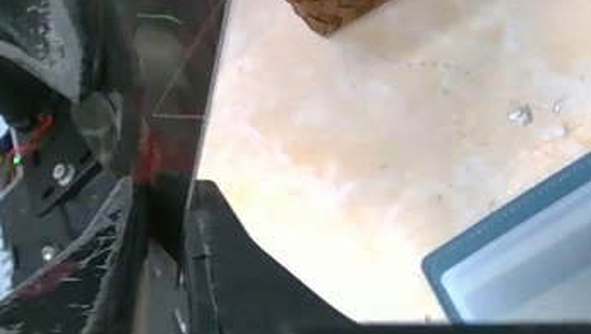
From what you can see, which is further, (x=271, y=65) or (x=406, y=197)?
(x=271, y=65)

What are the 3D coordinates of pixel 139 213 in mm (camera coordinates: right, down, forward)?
(-26, 8, 122)

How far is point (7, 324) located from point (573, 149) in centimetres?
25.8

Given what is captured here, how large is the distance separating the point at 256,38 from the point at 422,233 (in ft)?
0.518

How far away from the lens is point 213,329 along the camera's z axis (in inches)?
3.09

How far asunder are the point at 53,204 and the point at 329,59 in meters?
0.198

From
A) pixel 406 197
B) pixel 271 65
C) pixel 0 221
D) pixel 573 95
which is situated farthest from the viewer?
pixel 0 221

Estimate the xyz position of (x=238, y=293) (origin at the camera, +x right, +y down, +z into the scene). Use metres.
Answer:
(-0.007, 0.015, 0.089)

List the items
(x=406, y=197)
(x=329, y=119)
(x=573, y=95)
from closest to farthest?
(x=573, y=95), (x=406, y=197), (x=329, y=119)

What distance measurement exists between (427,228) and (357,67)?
0.092 metres

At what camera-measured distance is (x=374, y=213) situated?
33.3 cm

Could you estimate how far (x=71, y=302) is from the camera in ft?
0.277

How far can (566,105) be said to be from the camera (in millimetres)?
302

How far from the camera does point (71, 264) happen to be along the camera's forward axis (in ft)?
0.315

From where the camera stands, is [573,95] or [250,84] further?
[250,84]

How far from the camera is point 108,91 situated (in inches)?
5.77

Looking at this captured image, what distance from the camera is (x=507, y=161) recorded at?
1.009ft

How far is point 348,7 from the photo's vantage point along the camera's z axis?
1.206 feet

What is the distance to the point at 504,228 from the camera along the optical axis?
11.58 inches

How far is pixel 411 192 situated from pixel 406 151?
0.019 m

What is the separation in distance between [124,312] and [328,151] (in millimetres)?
278

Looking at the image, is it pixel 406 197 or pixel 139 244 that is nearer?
pixel 139 244

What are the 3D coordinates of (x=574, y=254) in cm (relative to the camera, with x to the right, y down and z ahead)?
(9.4, 2.9, 27.2)
